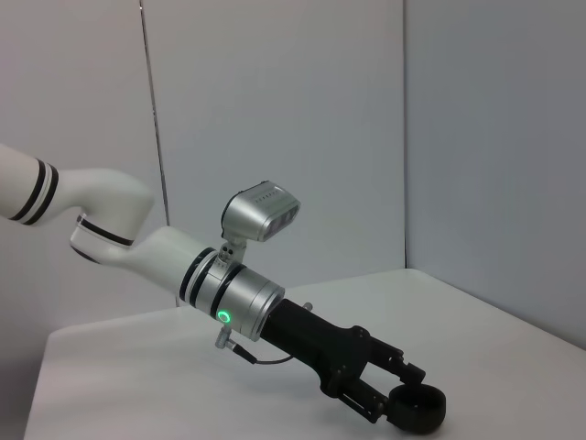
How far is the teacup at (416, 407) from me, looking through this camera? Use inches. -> Close to 18.9in.
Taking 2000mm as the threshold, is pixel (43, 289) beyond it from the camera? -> no
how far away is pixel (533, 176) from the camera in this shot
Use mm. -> Around 677mm.
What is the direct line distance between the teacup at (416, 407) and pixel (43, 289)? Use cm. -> Best guess: 53.7cm.
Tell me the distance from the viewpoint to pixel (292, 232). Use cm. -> Somewhere near 88.6cm.
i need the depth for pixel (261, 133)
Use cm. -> Somewhere near 83.2cm.
